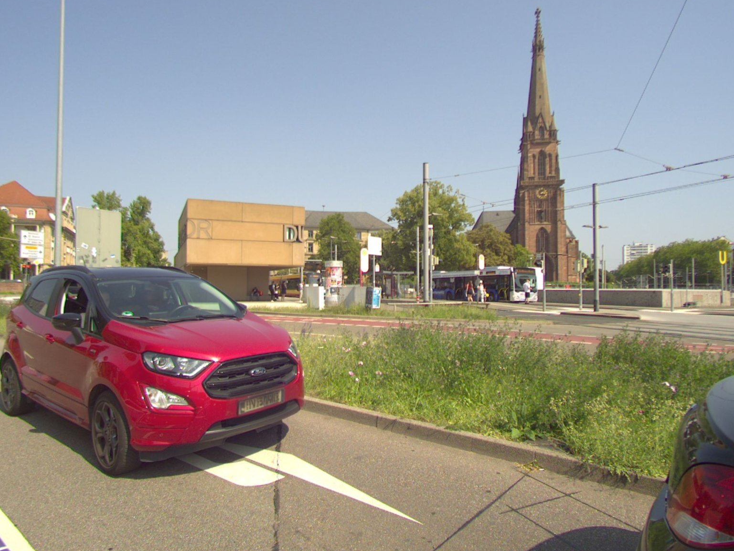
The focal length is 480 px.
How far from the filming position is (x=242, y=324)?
4153mm

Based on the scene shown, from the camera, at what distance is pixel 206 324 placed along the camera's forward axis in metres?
3.92

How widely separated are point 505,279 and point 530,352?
3554 cm

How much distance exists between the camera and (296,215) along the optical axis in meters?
37.8

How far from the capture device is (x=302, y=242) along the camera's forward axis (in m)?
38.0

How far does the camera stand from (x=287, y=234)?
124ft

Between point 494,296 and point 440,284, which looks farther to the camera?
point 440,284

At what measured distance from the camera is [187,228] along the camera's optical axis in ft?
112

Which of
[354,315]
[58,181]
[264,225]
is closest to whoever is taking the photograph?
[58,181]

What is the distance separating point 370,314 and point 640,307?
2865 centimetres

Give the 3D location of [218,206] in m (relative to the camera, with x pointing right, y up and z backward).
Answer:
(-11.21, 5.06, -35.28)

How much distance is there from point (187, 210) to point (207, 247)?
2.99 m

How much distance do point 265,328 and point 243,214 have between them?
33.3 metres

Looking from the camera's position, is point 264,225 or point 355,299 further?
point 264,225

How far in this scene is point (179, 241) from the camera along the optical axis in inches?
1654

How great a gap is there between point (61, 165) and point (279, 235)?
23.9 meters

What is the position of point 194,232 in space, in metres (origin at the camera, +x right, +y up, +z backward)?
(-12.80, 3.13, -34.47)

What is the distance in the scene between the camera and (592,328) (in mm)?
18321

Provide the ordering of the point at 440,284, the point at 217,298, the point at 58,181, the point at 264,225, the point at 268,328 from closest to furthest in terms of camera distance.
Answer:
the point at 268,328, the point at 217,298, the point at 58,181, the point at 264,225, the point at 440,284

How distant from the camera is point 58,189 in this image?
1327 centimetres

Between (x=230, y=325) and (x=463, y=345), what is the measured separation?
3643 mm

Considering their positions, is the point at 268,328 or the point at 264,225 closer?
the point at 268,328

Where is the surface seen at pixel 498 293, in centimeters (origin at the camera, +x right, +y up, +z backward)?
(1050, -141, -3923)
